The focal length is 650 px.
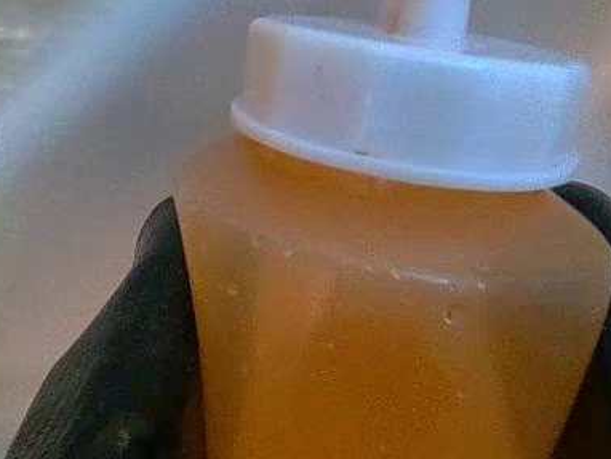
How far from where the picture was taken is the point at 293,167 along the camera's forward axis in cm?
6.4

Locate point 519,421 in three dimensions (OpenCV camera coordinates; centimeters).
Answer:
(2.1, 1.9, 6.3)

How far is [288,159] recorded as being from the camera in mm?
65

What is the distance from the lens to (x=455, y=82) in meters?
0.059

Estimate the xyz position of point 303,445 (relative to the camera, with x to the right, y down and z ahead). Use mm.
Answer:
(0, 21, 64)

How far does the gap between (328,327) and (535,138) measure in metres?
0.032

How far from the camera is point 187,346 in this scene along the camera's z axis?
6.3 cm

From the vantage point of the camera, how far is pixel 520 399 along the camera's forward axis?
0.062 m

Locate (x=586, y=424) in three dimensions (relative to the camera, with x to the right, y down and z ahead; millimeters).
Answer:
(28, 19, 65)

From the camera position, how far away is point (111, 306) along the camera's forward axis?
0.218 feet

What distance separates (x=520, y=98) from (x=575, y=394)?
0.099 feet

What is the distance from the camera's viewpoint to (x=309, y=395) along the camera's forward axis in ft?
0.201

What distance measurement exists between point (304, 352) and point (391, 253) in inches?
0.48

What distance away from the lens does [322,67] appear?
2.36 inches

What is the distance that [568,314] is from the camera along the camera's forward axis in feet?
0.200

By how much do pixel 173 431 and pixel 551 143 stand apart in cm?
5.1

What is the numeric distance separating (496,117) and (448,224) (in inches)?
0.45
